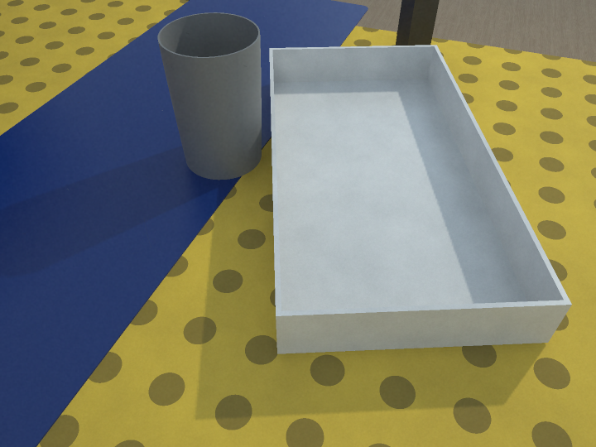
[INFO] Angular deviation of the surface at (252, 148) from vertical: 3 degrees
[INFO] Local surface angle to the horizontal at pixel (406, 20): 90 degrees
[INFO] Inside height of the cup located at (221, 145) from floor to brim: 9.2 centimetres
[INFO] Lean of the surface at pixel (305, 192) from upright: 90 degrees
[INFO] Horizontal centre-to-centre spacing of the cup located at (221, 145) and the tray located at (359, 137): 11.7 centimetres
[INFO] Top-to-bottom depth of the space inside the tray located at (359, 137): 3.2 centimetres
